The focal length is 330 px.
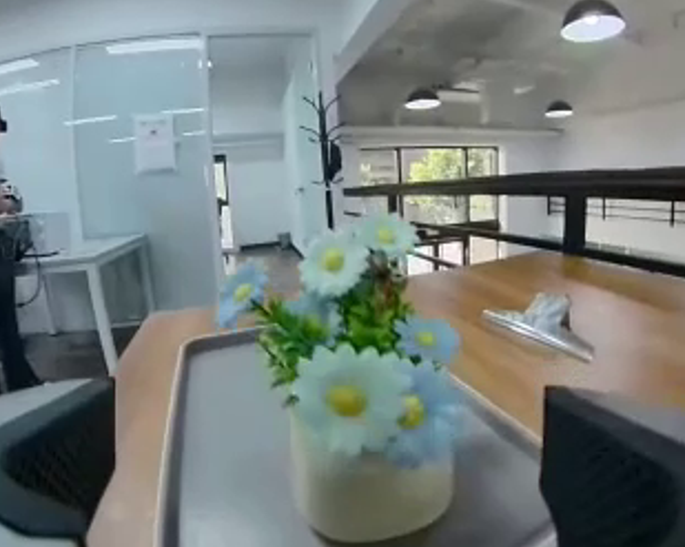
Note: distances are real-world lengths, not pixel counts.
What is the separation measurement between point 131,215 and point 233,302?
2.839 meters

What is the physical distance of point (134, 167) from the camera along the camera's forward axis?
232.6 centimetres

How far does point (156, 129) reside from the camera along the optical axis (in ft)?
7.558

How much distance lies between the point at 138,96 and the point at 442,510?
3.062 m

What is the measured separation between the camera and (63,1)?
1.756 meters

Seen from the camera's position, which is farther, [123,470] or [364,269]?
[123,470]

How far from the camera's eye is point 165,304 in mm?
2645

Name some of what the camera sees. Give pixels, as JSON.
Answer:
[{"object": "potted flower", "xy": [369, 404]}, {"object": "clip", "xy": [537, 320]}]

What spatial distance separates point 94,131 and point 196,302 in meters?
1.674

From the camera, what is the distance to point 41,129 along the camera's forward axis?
202.0 cm

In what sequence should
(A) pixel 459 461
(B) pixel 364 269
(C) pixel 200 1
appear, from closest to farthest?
(B) pixel 364 269
(A) pixel 459 461
(C) pixel 200 1

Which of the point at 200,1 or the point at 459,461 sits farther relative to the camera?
the point at 200,1

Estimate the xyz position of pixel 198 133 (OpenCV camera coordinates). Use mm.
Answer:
(-1164, -1113, 2410)

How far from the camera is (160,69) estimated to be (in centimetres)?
219.4

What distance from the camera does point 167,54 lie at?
7.148 ft

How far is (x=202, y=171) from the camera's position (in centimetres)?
249.1

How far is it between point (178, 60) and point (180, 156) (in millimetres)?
812

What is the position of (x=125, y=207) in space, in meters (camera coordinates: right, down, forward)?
(-1.765, -0.506, 2.377)
